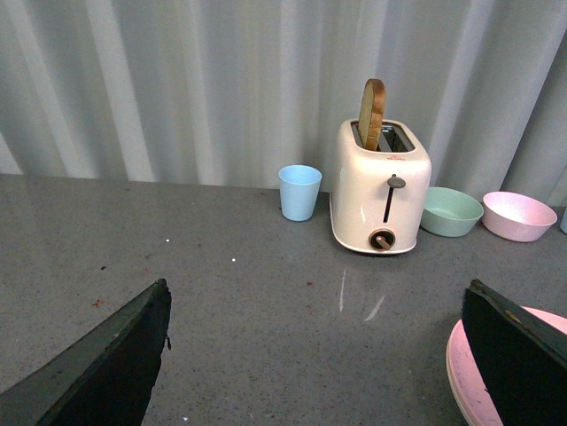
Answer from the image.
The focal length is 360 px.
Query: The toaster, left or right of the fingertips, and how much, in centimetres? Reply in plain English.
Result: 12.9 cm right, more or less.
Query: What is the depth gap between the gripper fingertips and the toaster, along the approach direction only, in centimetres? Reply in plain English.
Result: Estimated 38.2 cm.
